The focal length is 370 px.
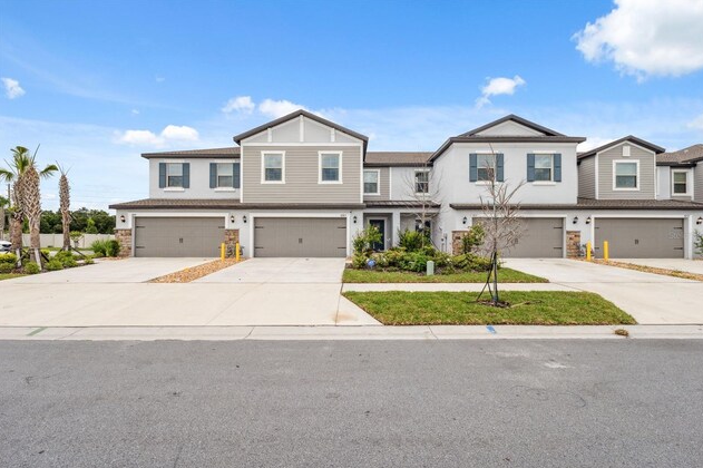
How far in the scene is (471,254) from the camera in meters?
13.9

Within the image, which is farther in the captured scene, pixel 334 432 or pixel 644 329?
pixel 644 329

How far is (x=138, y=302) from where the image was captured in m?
8.04

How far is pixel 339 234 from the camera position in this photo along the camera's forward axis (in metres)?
18.6

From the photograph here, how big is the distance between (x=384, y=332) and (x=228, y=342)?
2.41 metres

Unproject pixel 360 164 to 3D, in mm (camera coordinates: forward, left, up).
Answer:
(18775, -456, 3544)

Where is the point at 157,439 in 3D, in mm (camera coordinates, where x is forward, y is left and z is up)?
(2937, 1544, -1637)

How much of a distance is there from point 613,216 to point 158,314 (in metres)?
20.2

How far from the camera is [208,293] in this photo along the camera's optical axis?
9048 millimetres

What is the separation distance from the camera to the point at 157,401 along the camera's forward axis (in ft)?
11.7

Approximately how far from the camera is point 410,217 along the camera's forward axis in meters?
22.5

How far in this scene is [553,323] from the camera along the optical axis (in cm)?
630

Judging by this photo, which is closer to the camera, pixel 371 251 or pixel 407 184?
pixel 371 251

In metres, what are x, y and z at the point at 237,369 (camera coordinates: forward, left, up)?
(4.43, 1.36, -1.63)

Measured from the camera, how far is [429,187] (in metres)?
23.0

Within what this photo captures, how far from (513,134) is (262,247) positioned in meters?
14.3

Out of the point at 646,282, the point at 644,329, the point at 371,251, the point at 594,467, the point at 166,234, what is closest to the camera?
the point at 594,467

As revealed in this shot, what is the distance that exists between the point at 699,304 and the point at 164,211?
65.9 feet

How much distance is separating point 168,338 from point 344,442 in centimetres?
396

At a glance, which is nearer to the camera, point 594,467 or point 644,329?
point 594,467

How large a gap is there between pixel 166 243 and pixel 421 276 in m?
13.7

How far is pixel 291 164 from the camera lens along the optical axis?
18875 mm

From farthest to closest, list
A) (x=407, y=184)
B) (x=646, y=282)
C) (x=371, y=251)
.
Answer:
(x=407, y=184)
(x=371, y=251)
(x=646, y=282)
